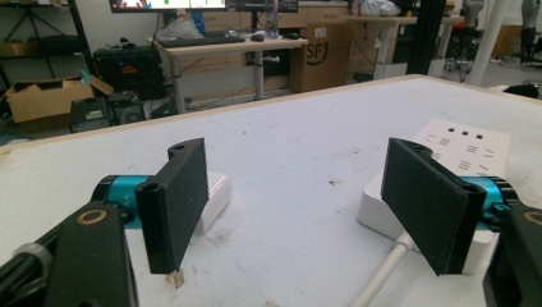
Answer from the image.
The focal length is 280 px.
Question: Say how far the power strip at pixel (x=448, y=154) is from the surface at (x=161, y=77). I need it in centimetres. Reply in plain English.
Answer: Roughly 272.8 cm in a straight line.

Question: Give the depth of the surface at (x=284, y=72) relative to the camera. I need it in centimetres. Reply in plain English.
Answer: Approximately 292.5 cm.

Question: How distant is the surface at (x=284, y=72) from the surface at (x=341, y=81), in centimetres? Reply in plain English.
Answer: Around 61.7 cm.

